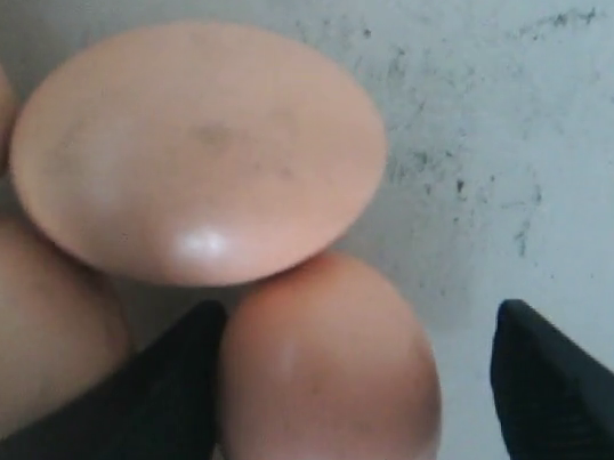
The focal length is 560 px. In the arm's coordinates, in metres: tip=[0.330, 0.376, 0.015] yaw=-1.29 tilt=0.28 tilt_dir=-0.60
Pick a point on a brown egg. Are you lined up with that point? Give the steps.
Brown egg: at (332, 379)
Spot straight below the gripper: (361, 340)
Error right in the picture ≈ -0.012 m
Error up in the picture ≈ 0.009 m, ignoring height (the point only appears below the landing spot because of the viewpoint)
Picture right, in the arm's axes = (cos(yaw), sin(yaw)) = (cos(-1.29), sin(-1.29)) = (0.277, -0.961)
Picture up, in the arm's axes = (-sin(yaw), cos(yaw)) = (0.961, 0.277)
Move = error right × picture right + error up × picture up = -0.012 × (0.277, -0.961) + 0.009 × (0.961, 0.277) = (0.005, 0.014) m
New position = tip + move = (0.330, 0.376) + (0.005, 0.014) = (0.335, 0.390) m
Length of the move = √(0.005² + 0.014²) = 0.015 m
Lined up (within 0.02 m)? 0.015 < 0.02, so yes
